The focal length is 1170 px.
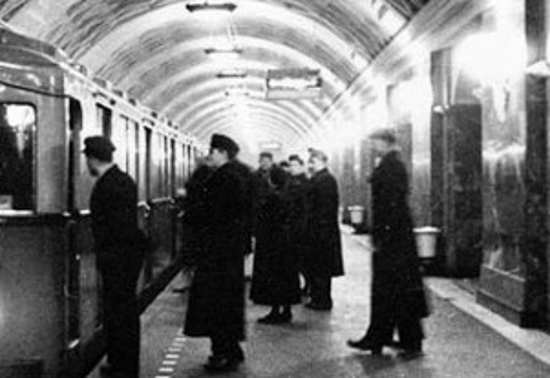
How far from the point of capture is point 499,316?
12.2 m

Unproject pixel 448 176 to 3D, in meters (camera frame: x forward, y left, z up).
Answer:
(16.94, -2.47, 0.19)

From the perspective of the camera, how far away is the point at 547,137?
11154 mm

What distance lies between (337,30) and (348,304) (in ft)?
44.5

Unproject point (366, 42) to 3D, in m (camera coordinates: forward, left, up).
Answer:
(24.63, -1.91, 3.07)

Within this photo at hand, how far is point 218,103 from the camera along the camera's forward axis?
49.3 metres

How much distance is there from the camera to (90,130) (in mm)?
8220

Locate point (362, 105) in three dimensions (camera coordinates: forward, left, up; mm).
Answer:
(30138, -2238, 2156)

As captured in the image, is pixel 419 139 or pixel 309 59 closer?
pixel 419 139

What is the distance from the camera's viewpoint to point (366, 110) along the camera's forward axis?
1160 inches

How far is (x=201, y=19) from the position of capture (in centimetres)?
2866

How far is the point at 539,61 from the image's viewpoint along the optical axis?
11.1 metres

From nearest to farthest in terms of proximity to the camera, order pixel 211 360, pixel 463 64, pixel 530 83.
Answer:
pixel 211 360 < pixel 530 83 < pixel 463 64

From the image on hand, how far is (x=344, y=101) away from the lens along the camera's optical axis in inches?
1338

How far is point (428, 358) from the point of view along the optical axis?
9.17m

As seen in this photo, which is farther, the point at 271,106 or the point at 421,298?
the point at 271,106

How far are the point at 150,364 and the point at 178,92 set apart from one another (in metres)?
33.1

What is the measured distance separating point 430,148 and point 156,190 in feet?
16.6

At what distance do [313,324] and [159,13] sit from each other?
1651 cm

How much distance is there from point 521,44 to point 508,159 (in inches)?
47.3

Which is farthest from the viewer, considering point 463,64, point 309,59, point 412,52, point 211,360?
point 309,59

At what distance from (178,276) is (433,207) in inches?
159

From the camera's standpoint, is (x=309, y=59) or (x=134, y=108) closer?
(x=134, y=108)
